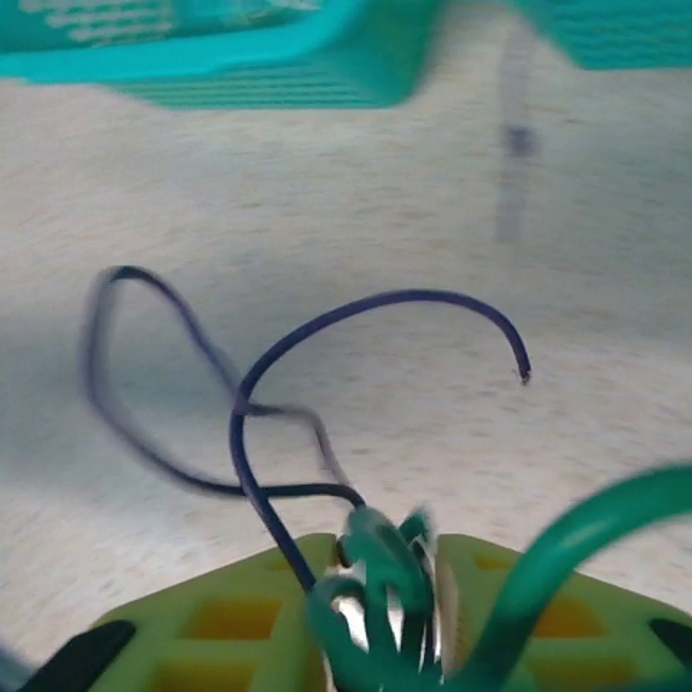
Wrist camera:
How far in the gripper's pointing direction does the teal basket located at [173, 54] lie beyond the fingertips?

7 inches

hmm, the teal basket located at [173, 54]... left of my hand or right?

left

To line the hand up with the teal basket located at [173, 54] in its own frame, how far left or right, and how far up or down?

left by 3 inches, up by 3 inches

